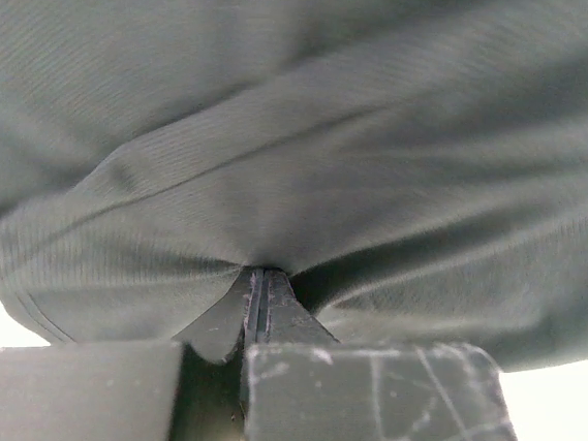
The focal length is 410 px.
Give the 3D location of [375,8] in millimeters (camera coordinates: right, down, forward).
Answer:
(17, -44, 84)

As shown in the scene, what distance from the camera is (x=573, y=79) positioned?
0.298 feet

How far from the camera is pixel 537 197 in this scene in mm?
112

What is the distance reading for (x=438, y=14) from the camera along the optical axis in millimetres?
84

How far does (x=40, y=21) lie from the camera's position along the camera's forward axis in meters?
0.09

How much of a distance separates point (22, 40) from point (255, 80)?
55 millimetres

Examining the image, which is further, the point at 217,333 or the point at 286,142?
the point at 286,142

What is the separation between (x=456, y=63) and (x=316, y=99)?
0.03 meters

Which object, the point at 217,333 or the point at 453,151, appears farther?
the point at 453,151

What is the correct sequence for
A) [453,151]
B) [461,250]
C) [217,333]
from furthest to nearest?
[461,250], [453,151], [217,333]

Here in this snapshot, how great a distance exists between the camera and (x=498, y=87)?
93 millimetres

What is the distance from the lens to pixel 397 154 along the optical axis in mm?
110

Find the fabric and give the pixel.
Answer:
(281,129)

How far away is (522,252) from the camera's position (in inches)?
4.95

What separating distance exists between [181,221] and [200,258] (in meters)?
0.02

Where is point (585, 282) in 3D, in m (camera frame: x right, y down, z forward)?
(0.091, 0.019, 0.128)

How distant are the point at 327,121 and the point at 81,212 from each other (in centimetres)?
8.1

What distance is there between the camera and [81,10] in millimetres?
88
